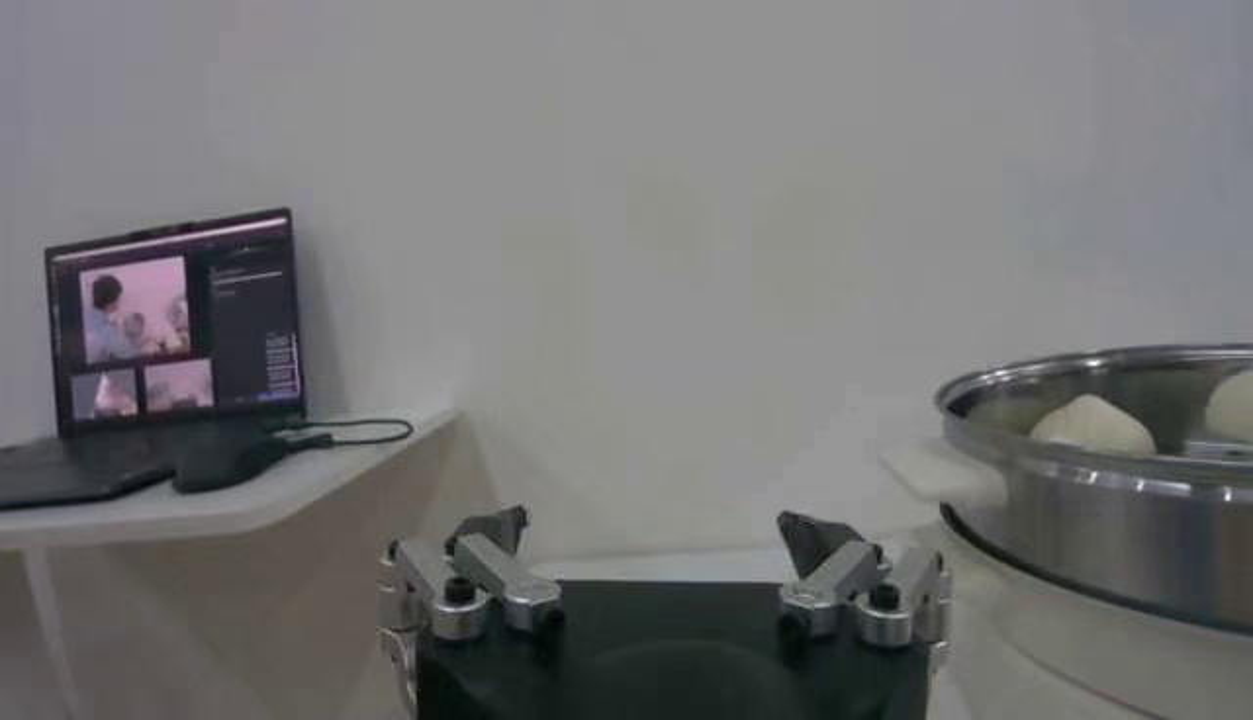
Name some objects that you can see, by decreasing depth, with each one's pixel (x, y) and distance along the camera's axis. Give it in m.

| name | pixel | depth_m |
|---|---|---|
| black laptop | [167, 343] | 0.798 |
| white steamed bun | [1089, 421] | 0.434 |
| stainless steel steamer pot | [1169, 535] | 0.274 |

